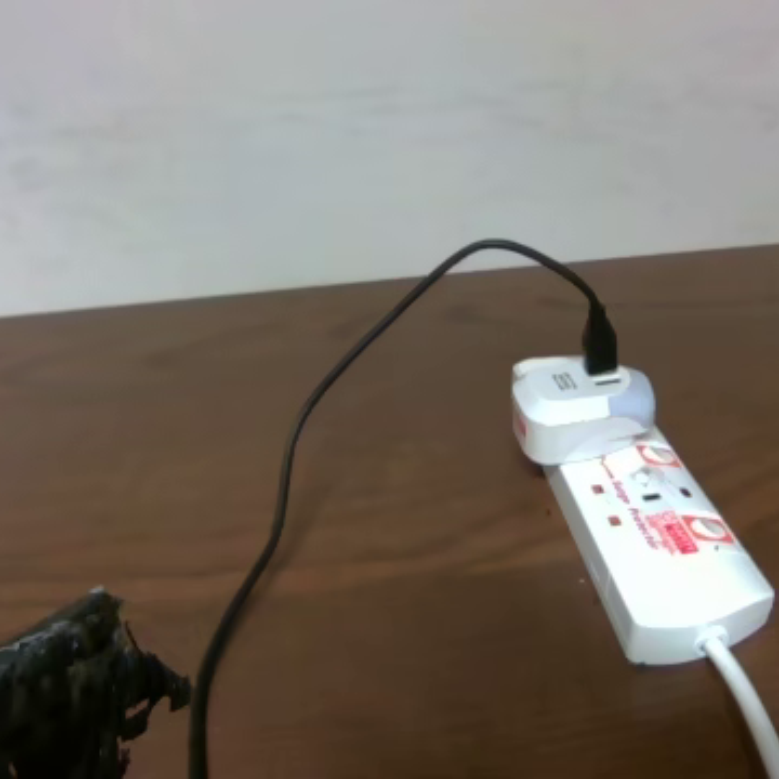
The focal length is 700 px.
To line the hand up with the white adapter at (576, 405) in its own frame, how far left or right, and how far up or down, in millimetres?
57 right and 81 down

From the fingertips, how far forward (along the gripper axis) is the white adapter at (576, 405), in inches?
9.4

